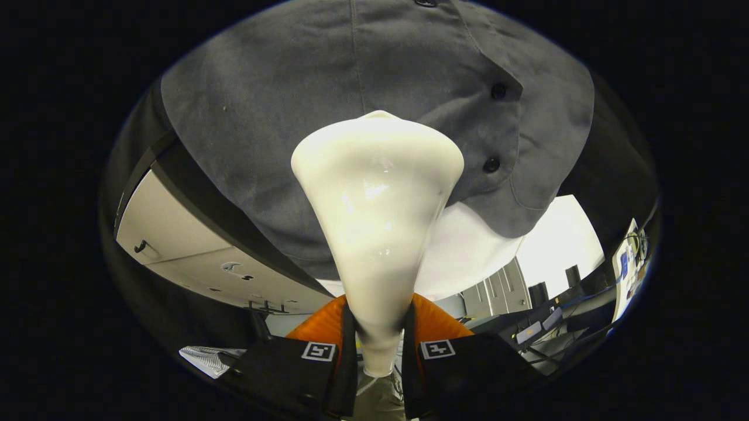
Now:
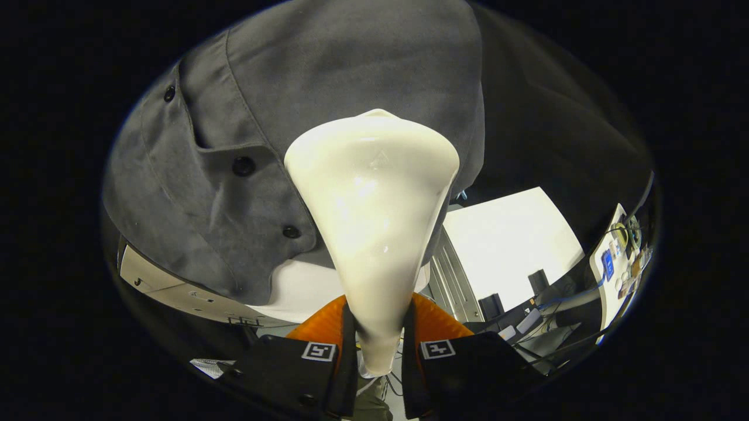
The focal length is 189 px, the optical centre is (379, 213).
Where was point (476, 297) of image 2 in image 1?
[526, 284]
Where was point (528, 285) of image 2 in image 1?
[565, 278]
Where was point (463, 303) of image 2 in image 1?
[505, 292]
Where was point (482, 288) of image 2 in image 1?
[531, 277]
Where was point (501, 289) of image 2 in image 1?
[545, 279]
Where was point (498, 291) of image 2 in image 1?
[544, 280]
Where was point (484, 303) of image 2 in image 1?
[533, 291]
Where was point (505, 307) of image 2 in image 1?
[548, 297]
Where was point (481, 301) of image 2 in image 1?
[531, 288]
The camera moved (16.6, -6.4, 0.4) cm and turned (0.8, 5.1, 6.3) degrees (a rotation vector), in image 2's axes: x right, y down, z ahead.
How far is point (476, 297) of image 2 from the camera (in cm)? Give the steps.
Same point in image 1: (526, 284)
Lens distortion: too large to triangulate
Depth by eye ≈ 43.2 cm
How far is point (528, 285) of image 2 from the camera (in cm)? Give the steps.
Same point in image 1: (565, 278)
Lens distortion: too large to triangulate
Depth by eye ≈ 39.9 cm
